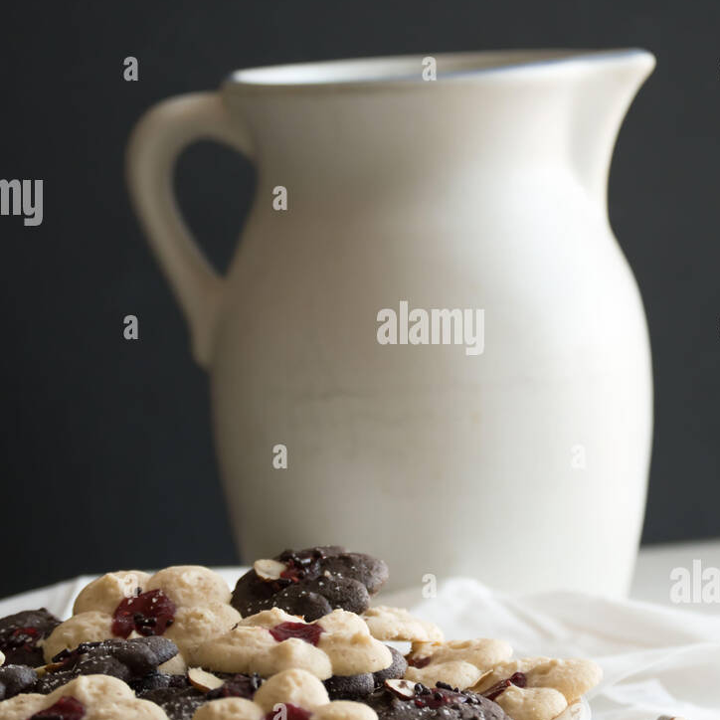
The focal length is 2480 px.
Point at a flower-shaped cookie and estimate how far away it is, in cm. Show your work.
Location: (149, 610)
Edge pixels: (46, 639), (229, 601)
Apparent span = sqrt((229 - 46)^2 + (639 - 601)^2) = 187 px
Real span ≈ 4.9 cm
Distance = focal length * real span / apparent span = 2480 * 4.9 / 187 = 65.0 cm
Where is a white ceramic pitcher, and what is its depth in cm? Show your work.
Location: (394, 297)
Edge pixels: (323, 66), (531, 588)
Apparent span = sqrt((531 - 323)^2 + (588 - 66)^2) = 562 px
Real span ≈ 19.9 cm
Distance = focal length * real span / apparent span = 2480 * 19.9 / 562 = 87.8 cm
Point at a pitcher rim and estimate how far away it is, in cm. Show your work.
Location: (418, 62)
Edge pixels: (223, 83), (654, 57)
Apparent span = sqrt((654 - 223)^2 + (83 - 57)^2) = 432 px
Real span ≈ 16.1 cm
Distance = focal length * real span / apparent span = 2480 * 16.1 / 432 = 92.4 cm
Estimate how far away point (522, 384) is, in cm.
87.0
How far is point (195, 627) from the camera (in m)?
0.640
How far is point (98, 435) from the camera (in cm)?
120.5
